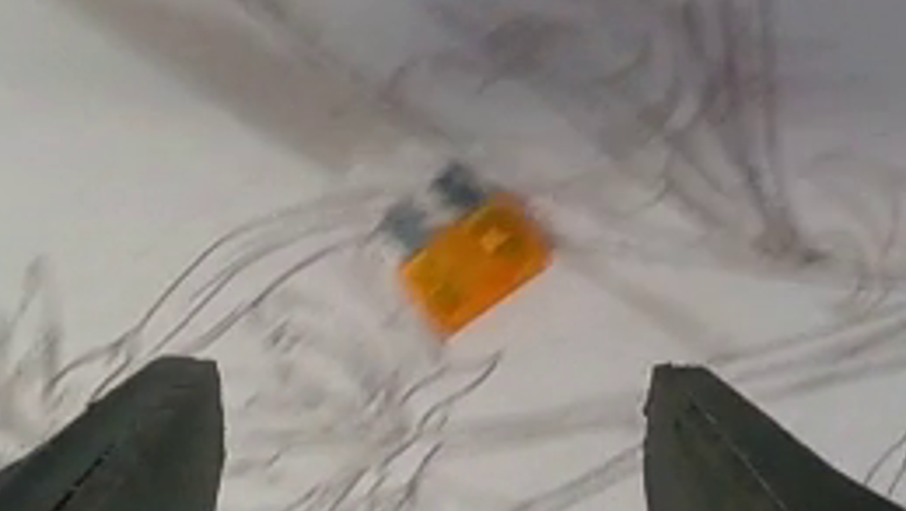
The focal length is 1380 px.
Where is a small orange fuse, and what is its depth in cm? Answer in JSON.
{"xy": [466, 239], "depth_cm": 19.0}
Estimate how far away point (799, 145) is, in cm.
19.0
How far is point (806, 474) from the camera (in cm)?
10.8
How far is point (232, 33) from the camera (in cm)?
18.3
